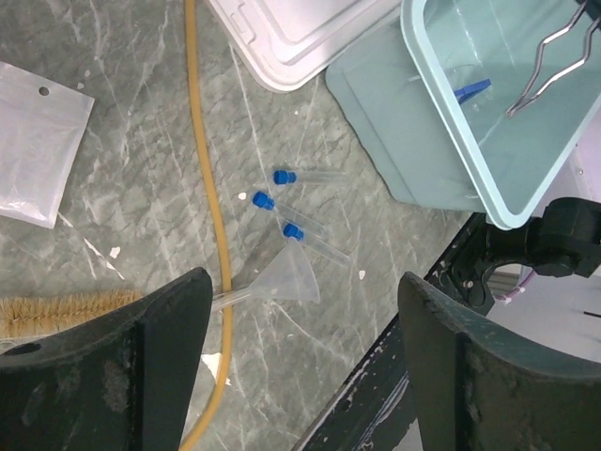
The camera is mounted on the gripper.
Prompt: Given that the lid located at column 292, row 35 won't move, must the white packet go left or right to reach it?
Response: right

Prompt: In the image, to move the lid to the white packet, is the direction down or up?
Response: down

